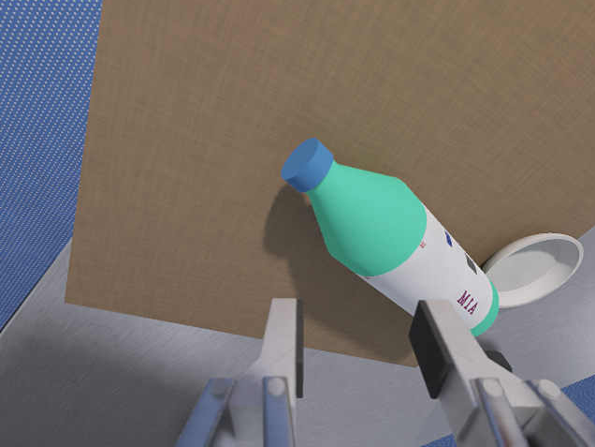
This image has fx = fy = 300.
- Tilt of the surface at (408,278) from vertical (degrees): 86
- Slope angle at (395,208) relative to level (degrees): 52
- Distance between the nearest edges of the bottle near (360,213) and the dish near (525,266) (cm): 1.4
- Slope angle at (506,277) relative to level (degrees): 0
